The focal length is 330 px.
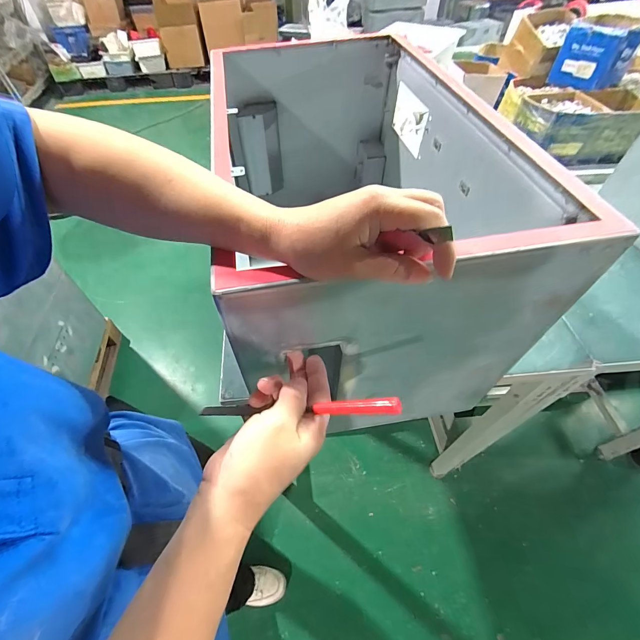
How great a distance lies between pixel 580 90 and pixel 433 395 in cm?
98.2

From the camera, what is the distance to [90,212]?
247 millimetres

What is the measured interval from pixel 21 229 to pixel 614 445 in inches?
61.66

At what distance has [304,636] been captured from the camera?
844 millimetres

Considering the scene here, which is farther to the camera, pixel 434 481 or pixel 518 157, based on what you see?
pixel 434 481

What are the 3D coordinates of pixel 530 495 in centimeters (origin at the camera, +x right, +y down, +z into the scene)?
(68.2, 57.8, 109.3)

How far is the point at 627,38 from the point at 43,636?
134.9 cm

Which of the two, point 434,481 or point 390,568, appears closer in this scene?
point 390,568

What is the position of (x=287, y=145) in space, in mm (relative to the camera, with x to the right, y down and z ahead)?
(-71, -353, 693)

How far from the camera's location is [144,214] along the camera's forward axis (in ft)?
0.749

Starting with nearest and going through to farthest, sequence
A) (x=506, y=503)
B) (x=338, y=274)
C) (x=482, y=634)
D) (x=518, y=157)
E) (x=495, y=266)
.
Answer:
(x=338, y=274)
(x=495, y=266)
(x=518, y=157)
(x=482, y=634)
(x=506, y=503)

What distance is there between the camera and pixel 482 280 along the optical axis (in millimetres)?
255

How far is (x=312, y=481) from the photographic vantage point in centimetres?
108.9

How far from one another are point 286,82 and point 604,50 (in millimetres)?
813

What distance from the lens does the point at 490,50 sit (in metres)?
1.213

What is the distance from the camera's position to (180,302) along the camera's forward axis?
1582 mm

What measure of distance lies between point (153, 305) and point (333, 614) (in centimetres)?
142.4

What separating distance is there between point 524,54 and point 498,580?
1.481 meters

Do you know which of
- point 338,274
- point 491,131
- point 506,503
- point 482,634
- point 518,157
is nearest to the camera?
point 338,274

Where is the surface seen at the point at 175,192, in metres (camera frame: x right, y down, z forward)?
(-0.098, -0.084, 0.217)

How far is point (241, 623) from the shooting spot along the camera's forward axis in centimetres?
83.9

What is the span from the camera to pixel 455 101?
0.436 m

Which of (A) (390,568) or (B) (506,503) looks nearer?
(A) (390,568)
